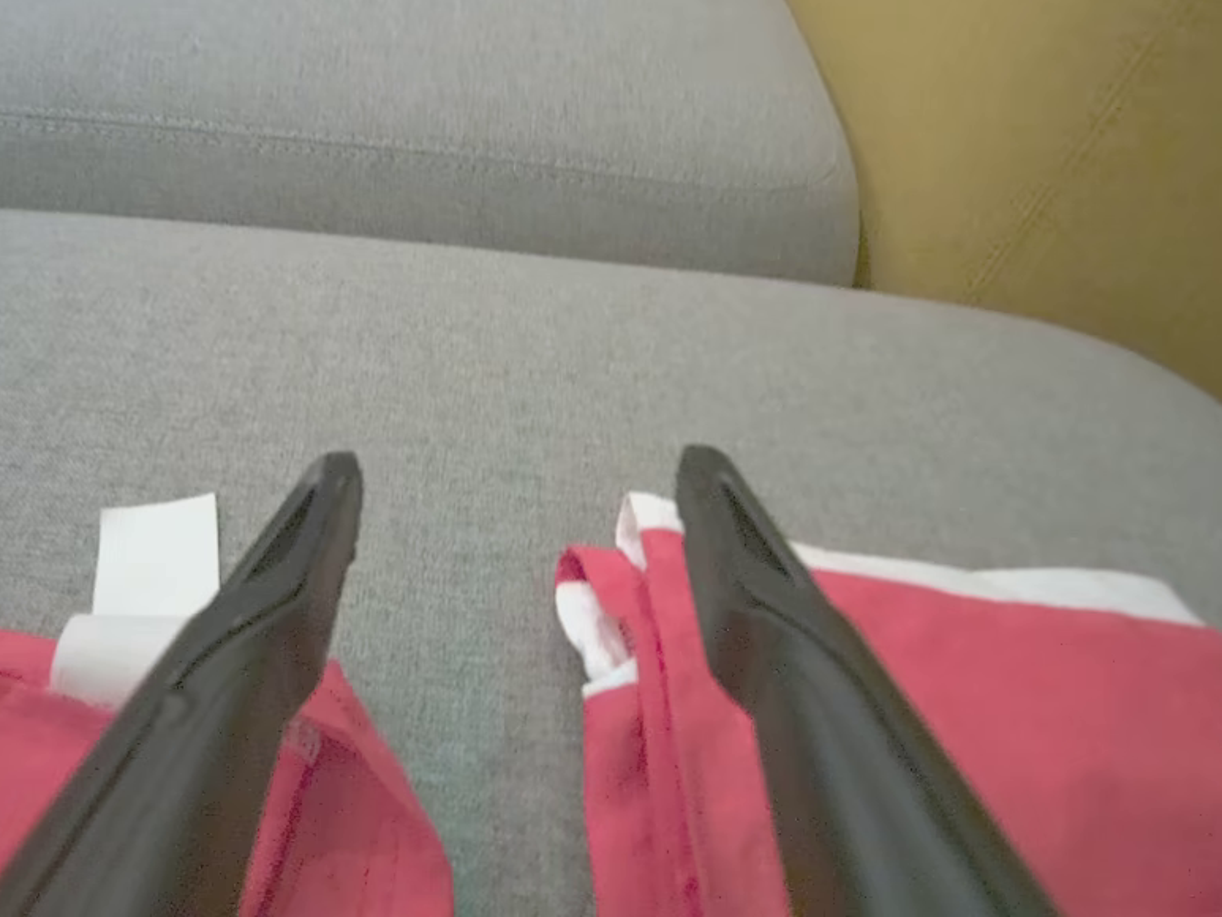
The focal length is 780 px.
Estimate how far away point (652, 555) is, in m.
0.153
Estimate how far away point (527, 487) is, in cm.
20.2
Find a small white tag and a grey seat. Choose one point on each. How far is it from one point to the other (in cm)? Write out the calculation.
Small white tag: at (157, 539), depth ≈ 17.7 cm
Grey seat: at (388, 13), depth ≈ 41.9 cm
Difference across the image ≈ 24.4 cm
Depth difference = 41.9 - 17.7 = 24.2 cm
Total distance = √(difference across the image² + depth difference²) = √(24.4² + 24.2²) = 34.4 cm
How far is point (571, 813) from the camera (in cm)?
14.9
